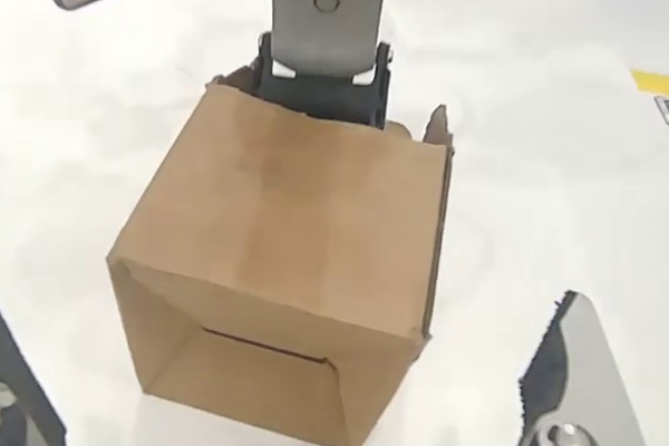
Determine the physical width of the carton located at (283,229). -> 8.4 cm
